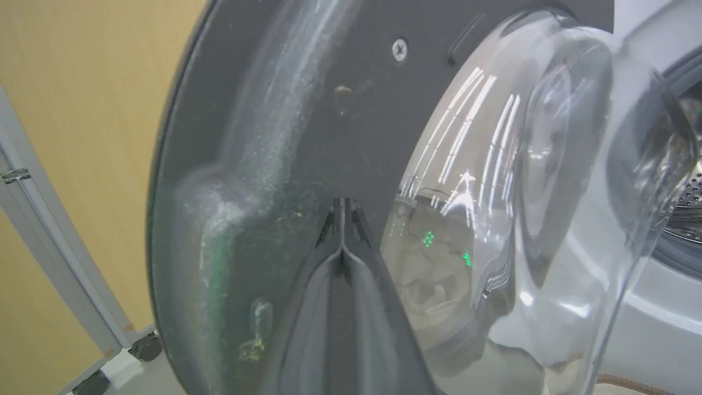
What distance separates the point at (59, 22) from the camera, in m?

About 0.380m.

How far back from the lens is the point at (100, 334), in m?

About 0.561m.

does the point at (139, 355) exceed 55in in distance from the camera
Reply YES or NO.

NO.

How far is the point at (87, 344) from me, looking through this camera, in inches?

About 21.5in.

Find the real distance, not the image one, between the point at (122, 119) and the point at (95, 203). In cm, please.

About 16.8cm.

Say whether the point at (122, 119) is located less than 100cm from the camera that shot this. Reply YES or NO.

YES.

